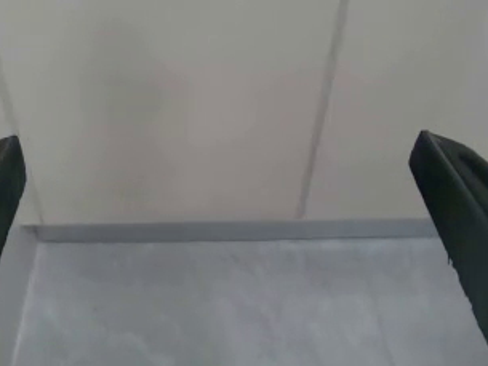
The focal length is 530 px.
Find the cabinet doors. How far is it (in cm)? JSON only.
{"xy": [200, 42], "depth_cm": 59.4}
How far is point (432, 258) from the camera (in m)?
0.899
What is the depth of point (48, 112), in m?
0.660
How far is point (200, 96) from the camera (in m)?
0.645
